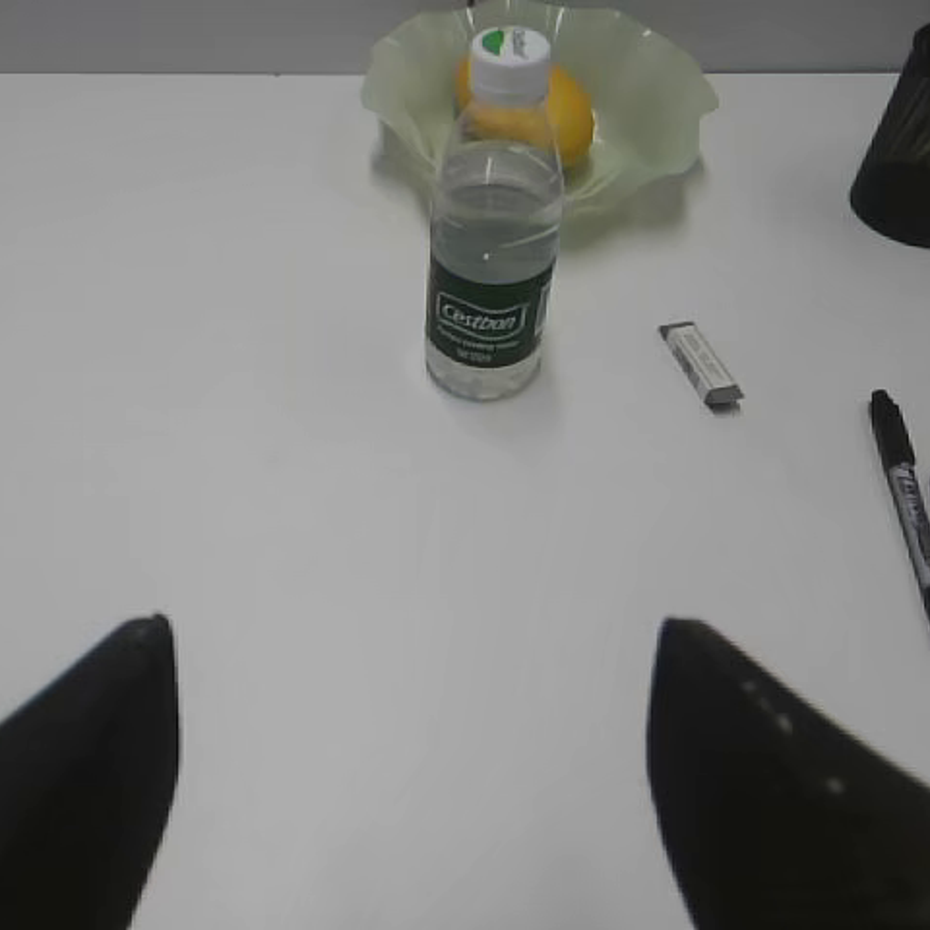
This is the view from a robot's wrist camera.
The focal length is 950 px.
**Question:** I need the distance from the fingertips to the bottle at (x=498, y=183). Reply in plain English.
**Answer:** Looks like 12.3 in.

